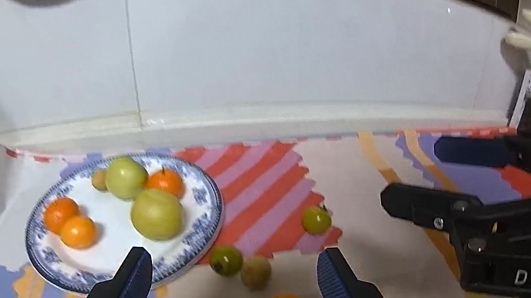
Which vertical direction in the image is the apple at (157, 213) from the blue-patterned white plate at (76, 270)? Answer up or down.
up
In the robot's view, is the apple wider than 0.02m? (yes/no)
Yes
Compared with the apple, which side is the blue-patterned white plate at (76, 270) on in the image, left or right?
left
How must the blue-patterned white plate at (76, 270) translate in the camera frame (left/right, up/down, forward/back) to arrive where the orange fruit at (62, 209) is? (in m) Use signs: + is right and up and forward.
[-0.032, +0.053, +0.034]
